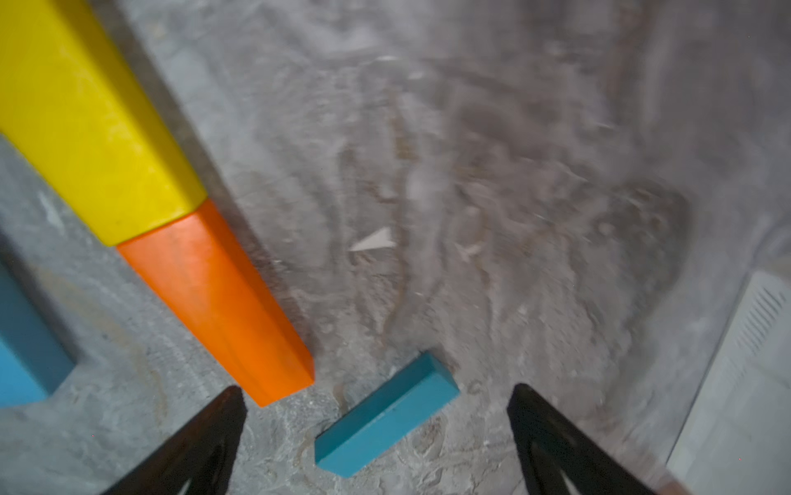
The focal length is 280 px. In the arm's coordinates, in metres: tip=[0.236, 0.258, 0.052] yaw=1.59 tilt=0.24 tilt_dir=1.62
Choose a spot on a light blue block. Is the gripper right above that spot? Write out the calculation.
Light blue block: pixel (421, 387)
Spot straight below the gripper: (359, 311)
Error right in the picture ≈ 0.031 m
Error up in the picture ≈ -0.046 m
Picture right, in the arm's axes = (cos(yaw), sin(yaw)) = (cos(1.59), sin(1.59)) = (-0.019, 1.000)
Picture up, in the arm's axes = (-sin(yaw), cos(yaw)) = (-1.000, -0.019)
Move = error right × picture right + error up × picture up = 0.031 × (-0.019, 1.000) + (-0.046) × (-1.000, -0.019) = (0.045, 0.032) m
New position = tip + move = (0.236, 0.258) + (0.045, 0.032) = (0.281, 0.290) m
Length of the move = √(0.045² + 0.032²) = 0.055 m
Lined up (within 0.02 m)? 0.055 ≥ 0.02, so no
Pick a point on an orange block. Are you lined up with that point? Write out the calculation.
Orange block: pixel (188, 258)
Spot straight below the gripper: (359, 311)
Error right in the picture ≈ -0.059 m
Error up in the picture ≈ 0.042 m
Picture right, in the arm's axes = (cos(yaw), sin(yaw)) = (cos(1.59), sin(1.59)) = (-0.019, 1.000)
Picture up, in the arm's axes = (-sin(yaw), cos(yaw)) = (-1.000, -0.019)
Move = error right × picture right + error up × picture up = -0.059 × (-0.019, 1.000) + 0.042 × (-1.000, -0.019) = (-0.041, -0.060) m
New position = tip + move = (0.236, 0.258) + (-0.041, -0.060) = (0.195, 0.198) m
Length of the move = √((-0.041)² + (-0.060)²) = 0.073 m
Lined up (within 0.02 m)? 0.073 ≥ 0.02, so no
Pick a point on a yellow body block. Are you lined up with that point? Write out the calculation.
Yellow body block: pixel (80, 121)
Spot straight below the gripper: (359, 311)
Error right in the picture ≈ -0.072 m
Error up in the picture ≈ 0.082 m
Picture right, in the arm's axes = (cos(yaw), sin(yaw)) = (cos(1.59), sin(1.59)) = (-0.019, 1.000)
Picture up, in the arm's axes = (-sin(yaw), cos(yaw)) = (-1.000, -0.019)
Move = error right × picture right + error up × picture up = -0.072 × (-0.019, 1.000) + 0.082 × (-1.000, -0.019) = (-0.081, -0.074) m
New position = tip + move = (0.236, 0.258) + (-0.081, -0.074) = (0.155, 0.184) m
Length of the move = √((-0.081)² + (-0.074)²) = 0.110 m
Lined up (within 0.02 m)? 0.110 ≥ 0.02, so no
